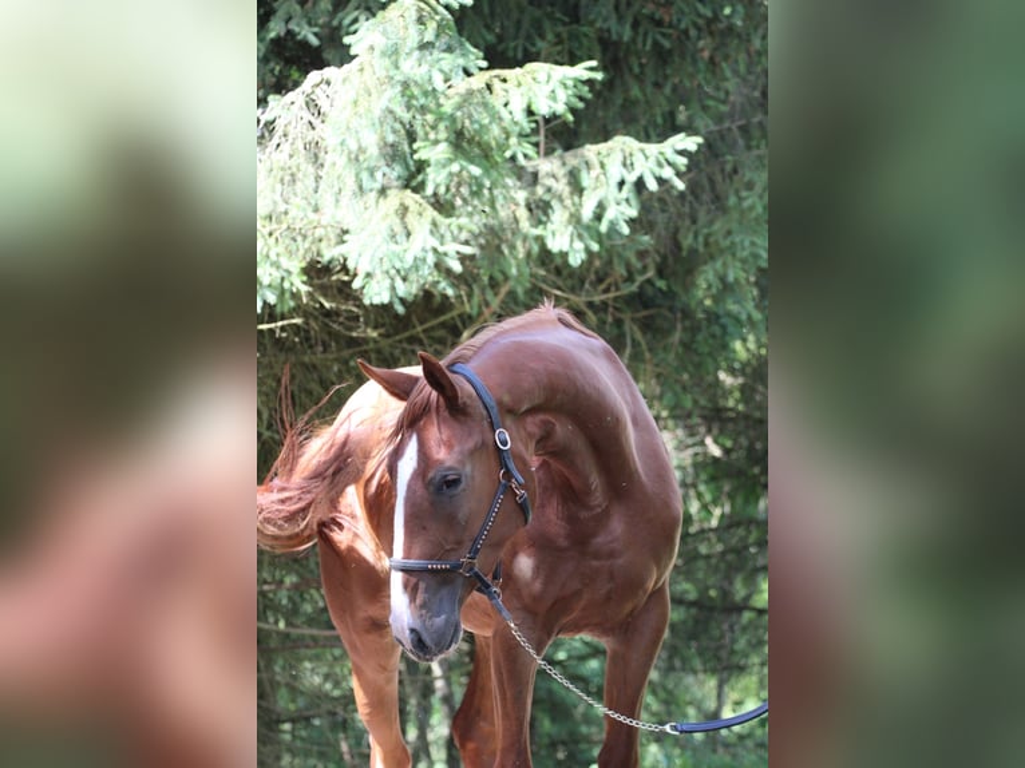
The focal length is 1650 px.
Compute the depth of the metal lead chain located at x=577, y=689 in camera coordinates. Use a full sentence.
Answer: Relative to the camera, the metal lead chain located at x=577, y=689 sits at a depth of 3.669 meters.
